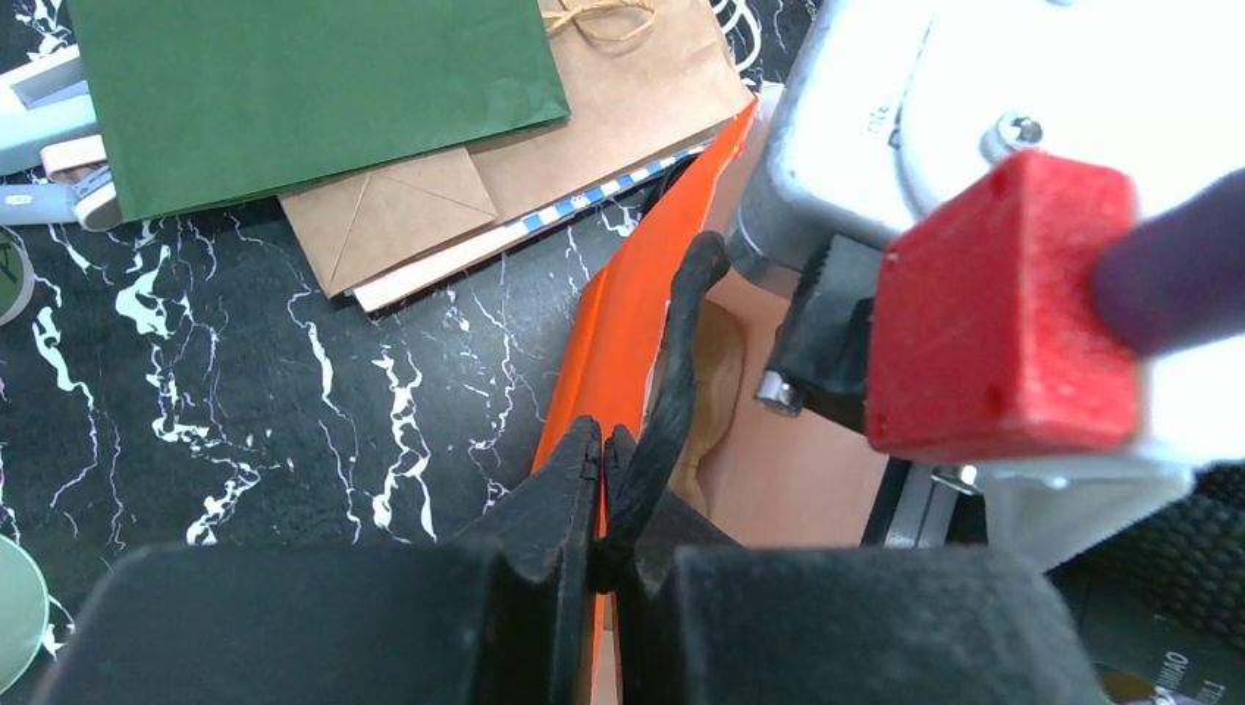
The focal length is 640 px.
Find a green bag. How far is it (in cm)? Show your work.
Pixel: (262, 96)
Opposite edges: (96, 112), (545, 31)
Span in pixels = √((545 - 96)² + (112 - 31)²) = 456 px
Actual span ≈ 26.6 cm
Depth = focal length × actual span / span in pixels = 640 × 26.6 / 456 = 37.3 cm
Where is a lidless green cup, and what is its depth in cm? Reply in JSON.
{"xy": [33, 616], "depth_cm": 35.4}
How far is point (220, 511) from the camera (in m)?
0.387
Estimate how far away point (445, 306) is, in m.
0.427
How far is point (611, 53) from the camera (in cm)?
42.1
